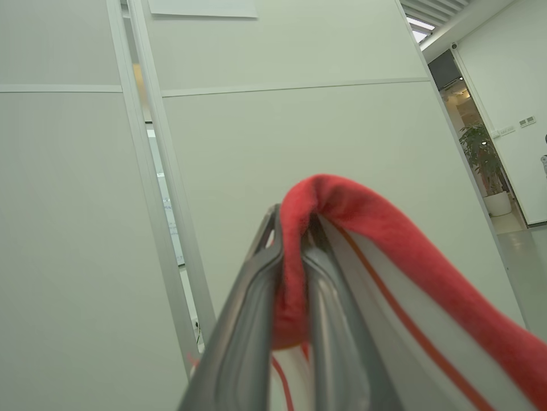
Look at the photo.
- Let me know whether pixel 76,243 is farther from the camera than 45 inches.
- no
- Let me know whether pixel 417,77 is farther from the camera than 20 inches.
- yes
- Let me know whether pixel 45,163 is farther from the camera than 40 inches.
- no
